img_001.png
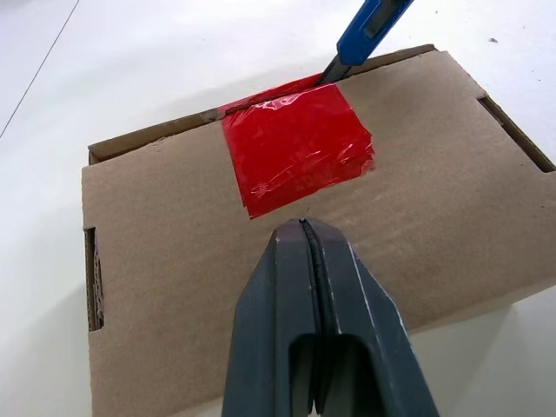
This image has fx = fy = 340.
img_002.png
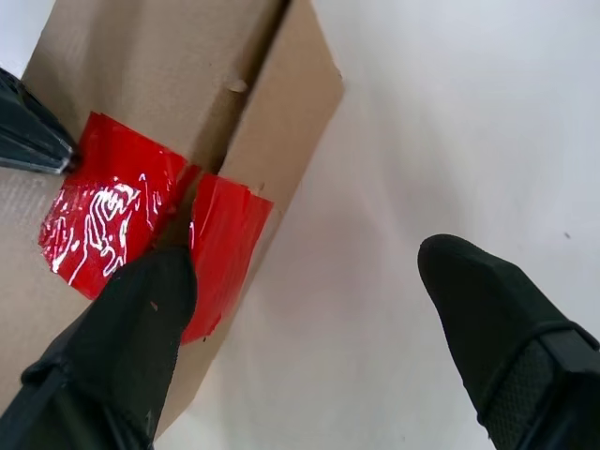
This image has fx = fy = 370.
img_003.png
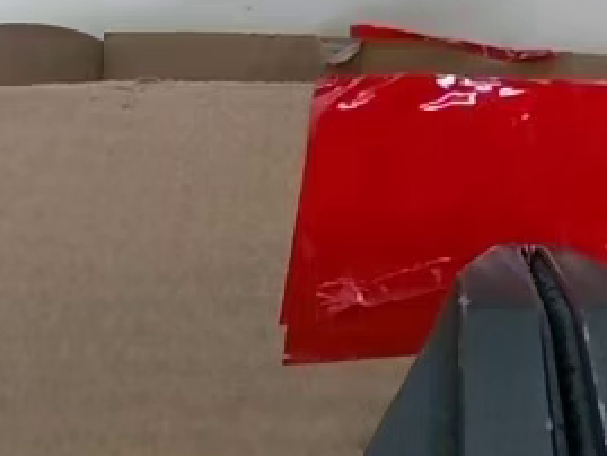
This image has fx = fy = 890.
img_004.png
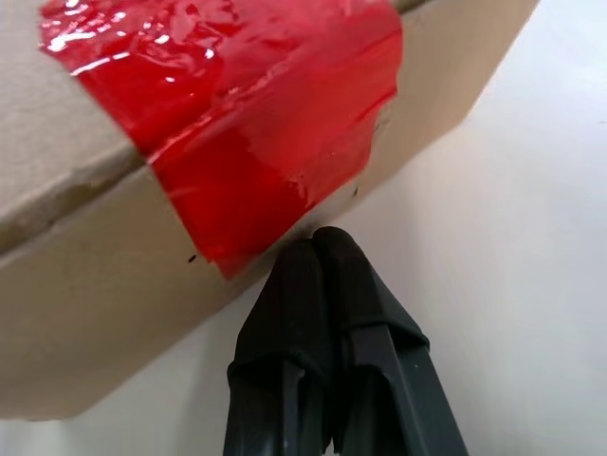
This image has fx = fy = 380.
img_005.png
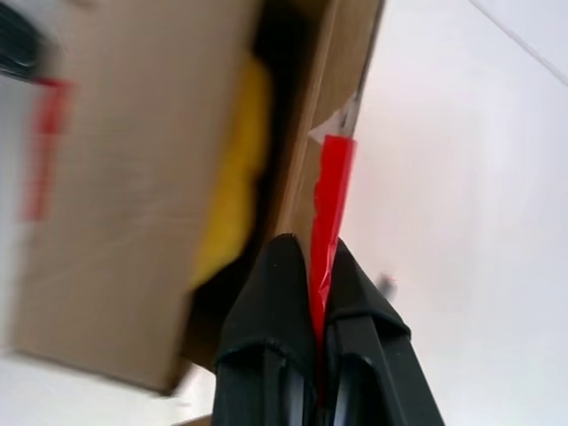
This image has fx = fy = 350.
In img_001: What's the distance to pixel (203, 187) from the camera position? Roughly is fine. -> about 115 millimeters
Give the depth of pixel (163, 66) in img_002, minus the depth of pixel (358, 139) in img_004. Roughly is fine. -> 32 millimeters
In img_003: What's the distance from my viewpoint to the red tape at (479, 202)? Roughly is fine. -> about 111 millimeters
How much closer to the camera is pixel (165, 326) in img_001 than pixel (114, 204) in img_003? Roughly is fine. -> 26 millimeters
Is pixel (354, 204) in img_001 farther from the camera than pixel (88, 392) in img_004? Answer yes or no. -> yes
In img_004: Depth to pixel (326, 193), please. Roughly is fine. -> about 79 millimeters
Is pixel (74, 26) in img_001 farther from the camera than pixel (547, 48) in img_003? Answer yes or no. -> yes
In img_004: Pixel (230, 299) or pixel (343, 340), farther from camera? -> pixel (230, 299)
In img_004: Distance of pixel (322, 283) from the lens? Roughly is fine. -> about 68 millimeters
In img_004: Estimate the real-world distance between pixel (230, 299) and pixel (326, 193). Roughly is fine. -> about 34 millimeters
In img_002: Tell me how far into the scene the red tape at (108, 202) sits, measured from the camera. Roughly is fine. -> about 102 millimeters
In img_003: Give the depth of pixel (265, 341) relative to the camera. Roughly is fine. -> about 104 millimeters
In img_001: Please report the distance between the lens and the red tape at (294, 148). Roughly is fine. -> about 118 millimeters
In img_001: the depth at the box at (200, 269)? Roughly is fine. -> about 101 millimeters
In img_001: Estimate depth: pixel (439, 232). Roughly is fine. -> about 100 millimeters
